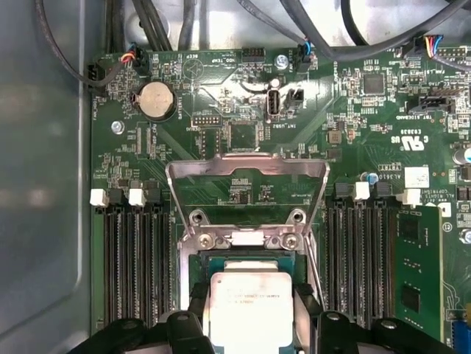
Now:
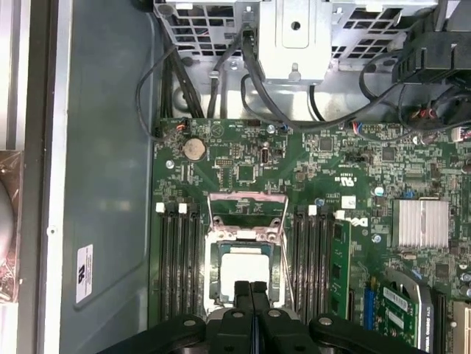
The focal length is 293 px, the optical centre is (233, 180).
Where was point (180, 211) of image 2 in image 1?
[132, 202]
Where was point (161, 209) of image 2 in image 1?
[100, 199]
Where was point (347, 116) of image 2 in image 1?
[410, 31]
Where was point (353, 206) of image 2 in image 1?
[425, 184]
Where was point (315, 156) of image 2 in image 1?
[357, 104]
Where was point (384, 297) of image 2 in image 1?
out of view
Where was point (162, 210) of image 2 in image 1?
[101, 202]
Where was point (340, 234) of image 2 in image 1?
[415, 232]
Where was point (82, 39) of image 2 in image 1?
out of view
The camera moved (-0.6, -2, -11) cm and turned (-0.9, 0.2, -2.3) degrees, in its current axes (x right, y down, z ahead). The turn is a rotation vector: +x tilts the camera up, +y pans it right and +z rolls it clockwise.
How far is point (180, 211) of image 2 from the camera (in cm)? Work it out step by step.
Same point in image 1: (132, 202)
Lens distortion: small
Without the rotation = (132, 202) rotated by (0.9, -0.2, 2.3) degrees = (130, 193)
Parallax in x = 130 - 180 = -50 px
Pixels from centre = 130 - 233 = -103 px
Depth = (focal length * move right - pixels from centre * move ahead) / parallax = (293 * (-0.6) - (-103) * (-11)) / (-50) = (-175.8 - 1133) / (-50) = -1308.8 / (-50) = 26.2 cm
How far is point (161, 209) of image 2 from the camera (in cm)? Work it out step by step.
Same point in image 1: (100, 199)
Lens distortion: small
Without the rotation = (100, 199) rotated by (0.9, -0.2, 2.3) degrees = (98, 189)
Parallax in x = 98 - 161 = -63 px
Pixels from centre = 98 - 233 = -135 px
Depth = (focal length * move right - pixels from centre * move ahead) / parallax = (293 * (-0.6) - (-135) * (-11)) / (-63) = (-175.8 - 1485) / (-63) = -1660.8 / (-63) = 26.4 cm
